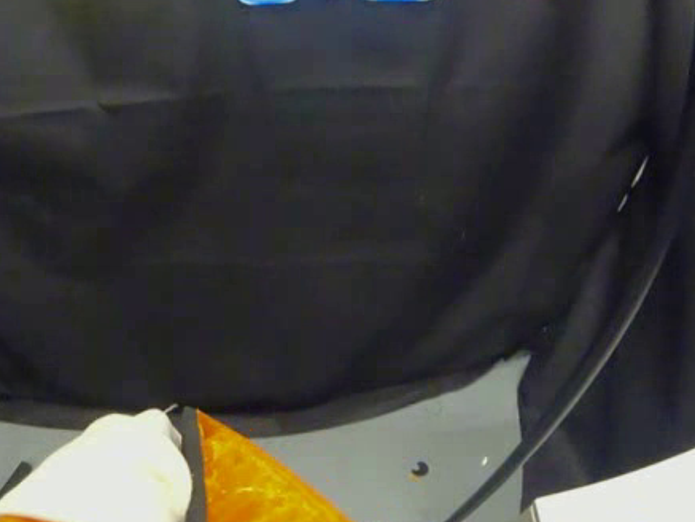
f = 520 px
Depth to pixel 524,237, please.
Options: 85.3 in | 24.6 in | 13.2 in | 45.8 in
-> 45.8 in
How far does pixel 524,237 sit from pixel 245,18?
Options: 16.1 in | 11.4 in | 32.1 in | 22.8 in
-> 32.1 in
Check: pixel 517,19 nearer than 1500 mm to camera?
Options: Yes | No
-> Yes
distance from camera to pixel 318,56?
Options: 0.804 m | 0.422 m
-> 0.804 m
